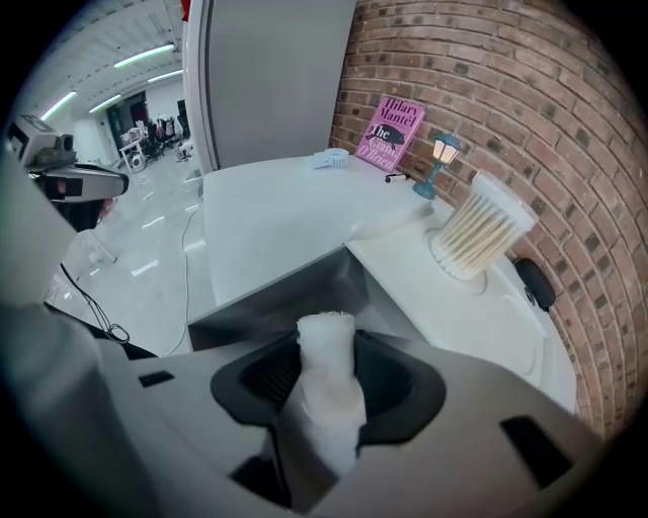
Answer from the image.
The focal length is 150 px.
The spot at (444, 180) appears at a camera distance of 0.38 meters.
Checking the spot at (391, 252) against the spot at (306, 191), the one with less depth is the spot at (391, 252).
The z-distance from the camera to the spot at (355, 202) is 0.29 meters.
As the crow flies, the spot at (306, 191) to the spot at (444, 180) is 0.43 meters.
